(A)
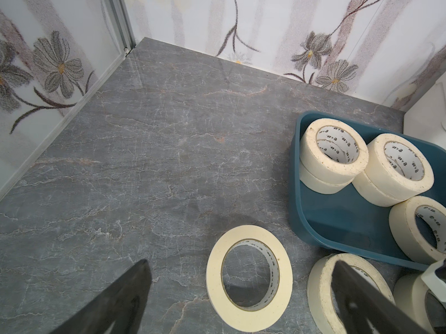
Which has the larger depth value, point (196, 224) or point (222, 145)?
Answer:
point (222, 145)
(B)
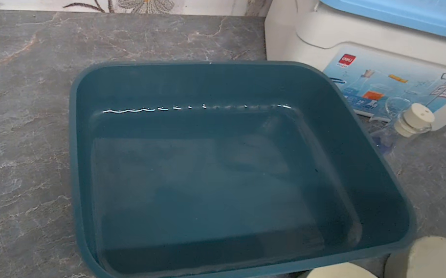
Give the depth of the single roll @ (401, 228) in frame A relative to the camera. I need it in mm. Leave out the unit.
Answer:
306
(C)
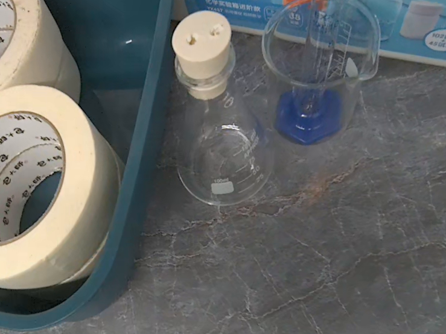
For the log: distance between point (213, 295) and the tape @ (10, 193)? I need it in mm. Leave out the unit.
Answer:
155
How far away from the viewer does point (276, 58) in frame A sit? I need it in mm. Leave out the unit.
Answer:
504
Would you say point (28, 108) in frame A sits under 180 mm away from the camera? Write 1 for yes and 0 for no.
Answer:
0
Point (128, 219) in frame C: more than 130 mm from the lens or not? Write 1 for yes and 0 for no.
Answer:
1
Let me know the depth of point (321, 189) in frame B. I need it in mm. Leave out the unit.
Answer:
464
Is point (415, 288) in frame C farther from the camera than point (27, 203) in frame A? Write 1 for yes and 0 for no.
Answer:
0
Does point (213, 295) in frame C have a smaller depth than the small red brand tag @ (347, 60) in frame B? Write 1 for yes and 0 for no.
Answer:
1
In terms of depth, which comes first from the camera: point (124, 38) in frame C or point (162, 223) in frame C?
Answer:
point (162, 223) in frame C
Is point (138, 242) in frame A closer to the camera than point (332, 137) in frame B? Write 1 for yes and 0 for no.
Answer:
1
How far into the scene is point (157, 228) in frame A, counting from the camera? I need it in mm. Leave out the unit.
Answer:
296
